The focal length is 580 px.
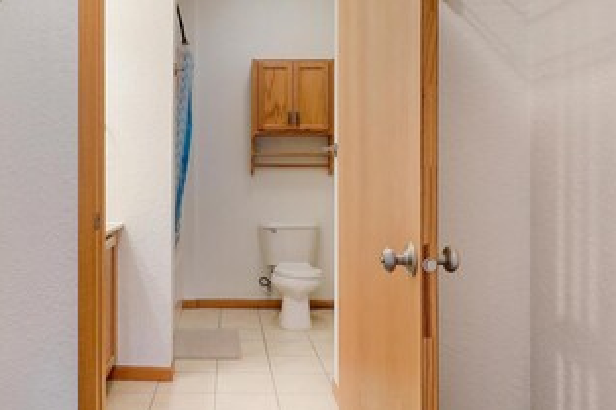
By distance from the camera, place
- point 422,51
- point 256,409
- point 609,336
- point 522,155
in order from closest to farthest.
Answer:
point 422,51, point 609,336, point 522,155, point 256,409

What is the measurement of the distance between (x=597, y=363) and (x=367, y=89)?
38.9 inches

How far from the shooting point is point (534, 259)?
207cm

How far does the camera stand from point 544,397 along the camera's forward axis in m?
2.04

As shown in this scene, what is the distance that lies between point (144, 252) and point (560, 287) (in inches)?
72.4

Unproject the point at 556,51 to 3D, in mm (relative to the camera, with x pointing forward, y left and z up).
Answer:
(1913, -751, 482)

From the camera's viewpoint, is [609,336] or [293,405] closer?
[609,336]

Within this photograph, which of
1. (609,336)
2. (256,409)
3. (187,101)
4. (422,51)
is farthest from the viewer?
(187,101)

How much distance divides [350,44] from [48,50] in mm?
1007

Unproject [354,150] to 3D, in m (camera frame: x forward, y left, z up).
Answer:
(1.80, -0.13, 0.17)

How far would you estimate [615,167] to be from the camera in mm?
1679

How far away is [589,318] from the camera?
5.92 feet

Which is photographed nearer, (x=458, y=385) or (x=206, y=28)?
(x=458, y=385)

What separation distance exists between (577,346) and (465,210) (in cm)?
50

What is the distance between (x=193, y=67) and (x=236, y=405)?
98.3 inches

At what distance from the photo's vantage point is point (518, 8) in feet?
6.63

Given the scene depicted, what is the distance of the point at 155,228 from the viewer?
2.90m

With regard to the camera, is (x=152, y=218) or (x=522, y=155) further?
(x=152, y=218)

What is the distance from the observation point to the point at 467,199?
206 centimetres

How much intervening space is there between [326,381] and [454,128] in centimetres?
160

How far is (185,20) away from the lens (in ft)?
14.1

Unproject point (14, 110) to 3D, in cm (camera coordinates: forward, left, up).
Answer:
(182, 100, 32)

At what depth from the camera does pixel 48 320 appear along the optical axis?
6.17 feet
